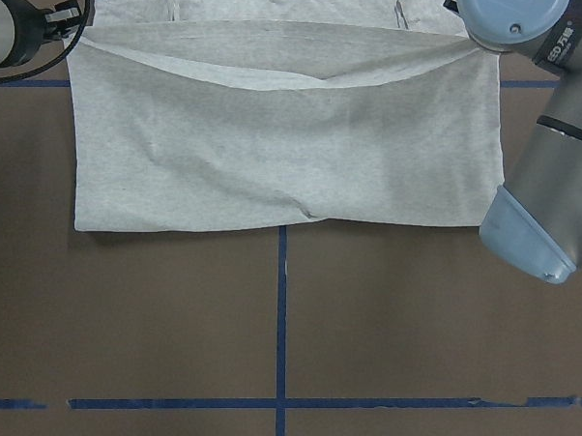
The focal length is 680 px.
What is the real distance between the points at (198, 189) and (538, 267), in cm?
46.2
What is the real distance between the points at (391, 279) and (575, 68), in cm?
38.6
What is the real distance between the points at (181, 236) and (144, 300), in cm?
8.7
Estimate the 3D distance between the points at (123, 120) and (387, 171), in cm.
34.0
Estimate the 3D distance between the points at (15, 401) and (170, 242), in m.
0.24
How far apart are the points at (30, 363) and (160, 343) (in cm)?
14.5
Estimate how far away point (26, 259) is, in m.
0.81
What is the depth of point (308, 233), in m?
0.83
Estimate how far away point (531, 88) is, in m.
0.90
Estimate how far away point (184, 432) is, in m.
0.74
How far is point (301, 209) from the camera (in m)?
0.82
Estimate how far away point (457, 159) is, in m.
0.84
